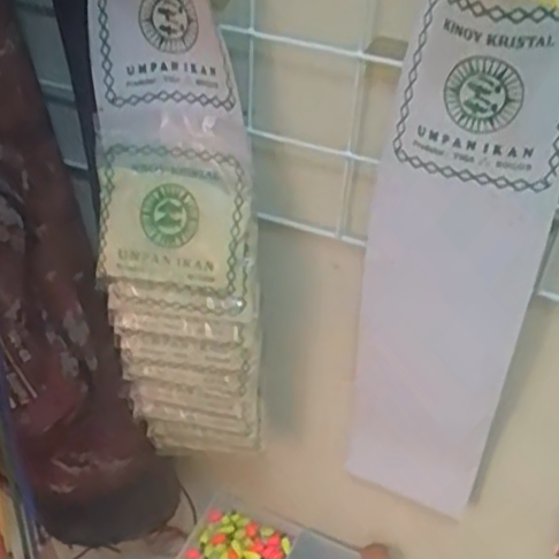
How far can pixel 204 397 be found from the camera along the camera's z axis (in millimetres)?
555

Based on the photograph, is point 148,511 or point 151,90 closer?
point 151,90

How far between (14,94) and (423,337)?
0.280 meters

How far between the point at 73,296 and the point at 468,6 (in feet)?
0.972

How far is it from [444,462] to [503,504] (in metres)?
0.056

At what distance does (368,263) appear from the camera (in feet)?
1.531

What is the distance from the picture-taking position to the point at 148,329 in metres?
0.518

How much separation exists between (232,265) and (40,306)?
5.18 inches

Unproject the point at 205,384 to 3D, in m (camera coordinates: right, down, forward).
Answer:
(-0.052, 0.074, 0.544)

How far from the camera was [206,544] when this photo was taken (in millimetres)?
703

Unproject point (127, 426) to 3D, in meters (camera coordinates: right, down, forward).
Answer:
(-0.118, 0.113, 0.595)

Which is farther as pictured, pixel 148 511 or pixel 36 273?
pixel 148 511

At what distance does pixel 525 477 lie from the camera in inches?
21.93

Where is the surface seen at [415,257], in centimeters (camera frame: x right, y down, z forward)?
(7.6, -1.2, 44.9)

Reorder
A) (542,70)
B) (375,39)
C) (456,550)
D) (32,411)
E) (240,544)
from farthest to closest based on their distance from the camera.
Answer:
(240,544)
(456,550)
(32,411)
(375,39)
(542,70)

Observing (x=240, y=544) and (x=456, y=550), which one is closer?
(x=456, y=550)

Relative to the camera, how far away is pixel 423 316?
1.560ft

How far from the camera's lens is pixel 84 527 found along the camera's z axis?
657 millimetres

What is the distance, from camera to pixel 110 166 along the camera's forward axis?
0.476 meters

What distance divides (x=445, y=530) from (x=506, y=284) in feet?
0.859

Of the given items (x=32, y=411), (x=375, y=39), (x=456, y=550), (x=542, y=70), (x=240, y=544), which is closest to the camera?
(x=542, y=70)

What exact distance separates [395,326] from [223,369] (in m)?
0.120

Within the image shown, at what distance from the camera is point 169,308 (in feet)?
1.642
